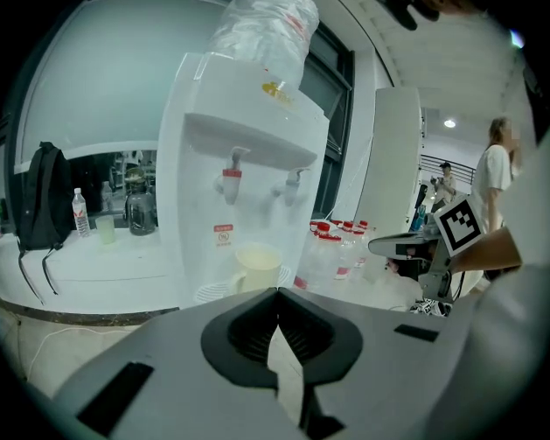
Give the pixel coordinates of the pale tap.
(292, 182)

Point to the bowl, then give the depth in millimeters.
I don't see the bowl anywhere in the frame.

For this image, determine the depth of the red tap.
159 millimetres

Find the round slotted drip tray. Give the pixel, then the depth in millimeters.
(208, 295), 212 millimetres

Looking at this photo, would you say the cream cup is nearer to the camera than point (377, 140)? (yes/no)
yes

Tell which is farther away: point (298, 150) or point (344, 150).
point (344, 150)

